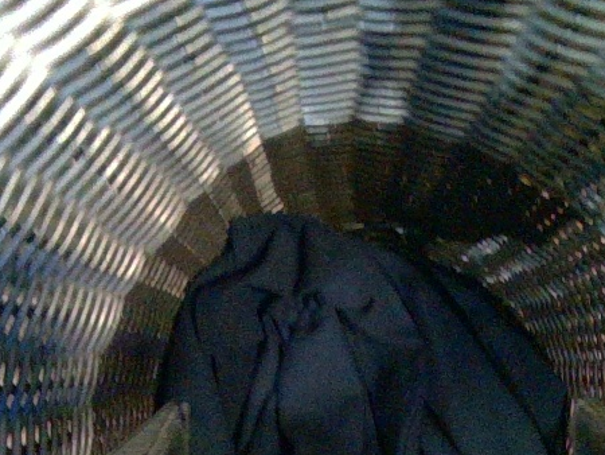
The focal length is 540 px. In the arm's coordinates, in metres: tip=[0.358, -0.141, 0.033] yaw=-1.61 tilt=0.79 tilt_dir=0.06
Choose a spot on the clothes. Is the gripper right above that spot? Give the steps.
Clothes: pixel (362, 435)
Spot straight below the gripper: (368, 429)
Offset right in the picture ~ -0.004 m
Offset up in the picture ~ -0.003 m
Picture right, in the arm's axes = (cos(yaw), sin(yaw)) = (cos(-1.61), sin(-1.61)) = (-0.039, -0.999)
Picture up, in the arm's axes = (-sin(yaw), cos(yaw)) = (0.999, -0.039)
Move = offset right * picture right + offset up * picture up = -0.004 * (-0.039, -0.999) + (-0.003) * (0.999, -0.039) = (-0.003, 0.004) m
Target = tip + move = (0.358, -0.141) + (-0.003, 0.004) = (0.355, -0.137) m
Distance to move = sqrt((-0.003)**2 + 0.004**2) = 0.005 m
Lined up (within 0.02 m)? 0.005 < 0.02, so yes
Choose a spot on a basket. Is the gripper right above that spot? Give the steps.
Basket: pixel (54, 166)
Spot straight below the gripper: (368, 429)
Offset right in the picture ~ -0.128 m
Offset up in the picture ~ 0.102 m
Picture right, in the arm's axes = (cos(yaw), sin(yaw)) = (cos(-1.61), sin(-1.61)) = (-0.039, -0.999)
Picture up, in the arm's axes = (-sin(yaw), cos(yaw)) = (0.999, -0.039)
Move = offset right * picture right + offset up * picture up = -0.128 * (-0.039, -0.999) + 0.102 * (0.999, -0.039) = (0.107, 0.124) m
Target = tip + move = (0.358, -0.141) + (0.107, 0.124) = (0.465, -0.017) m
Distance to move = sqrt(0.107**2 + 0.124**2) = 0.164 m
Lined up (within 0.02 m)? 0.164 >= 0.02, so no
